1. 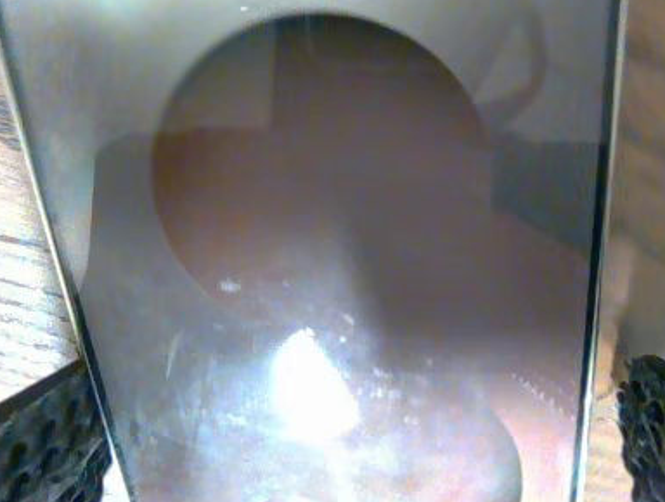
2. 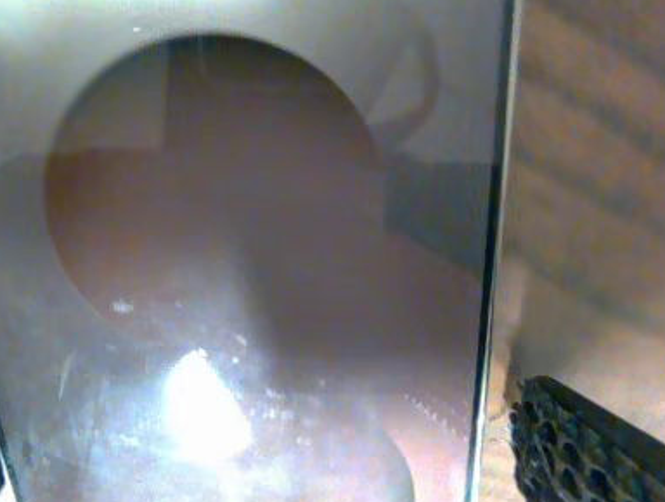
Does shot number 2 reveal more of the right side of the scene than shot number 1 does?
Yes
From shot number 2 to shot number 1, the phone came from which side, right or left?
Left
